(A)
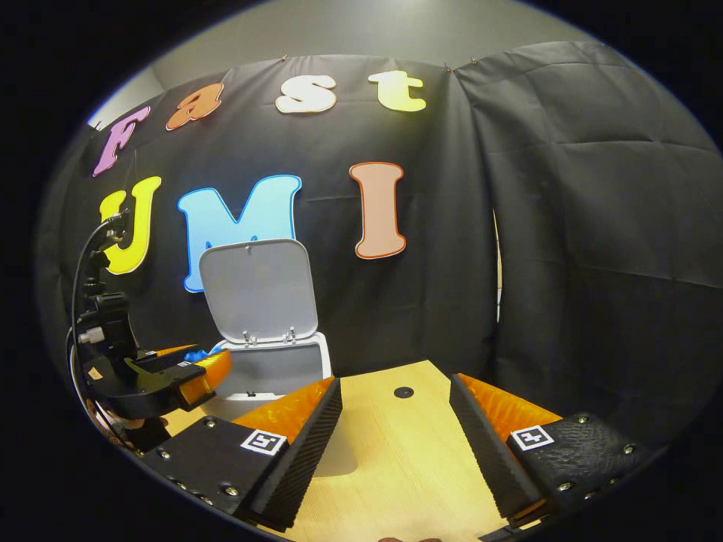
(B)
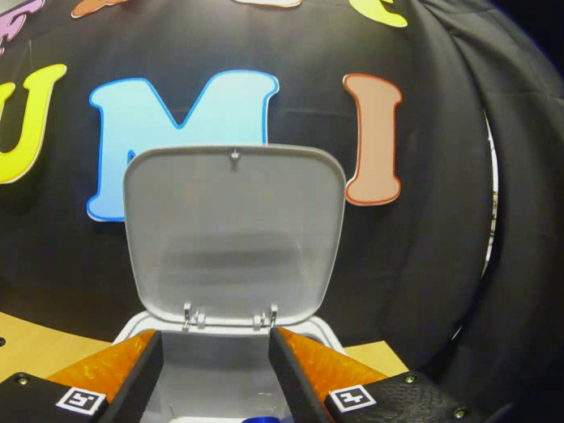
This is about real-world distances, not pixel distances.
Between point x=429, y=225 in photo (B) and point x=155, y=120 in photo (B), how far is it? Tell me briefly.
60.8 cm
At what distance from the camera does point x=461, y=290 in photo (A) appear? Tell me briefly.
Looks like 67.3 cm.
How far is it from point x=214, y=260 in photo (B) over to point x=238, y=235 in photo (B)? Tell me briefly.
Estimated: 3.5 cm.
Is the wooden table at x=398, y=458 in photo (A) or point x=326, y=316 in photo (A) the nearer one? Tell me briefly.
the wooden table at x=398, y=458 in photo (A)
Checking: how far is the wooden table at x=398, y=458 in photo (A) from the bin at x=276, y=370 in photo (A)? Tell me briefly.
Somewhere around 31.2 cm.
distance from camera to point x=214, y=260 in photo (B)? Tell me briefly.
Its depth is about 21.6 cm.
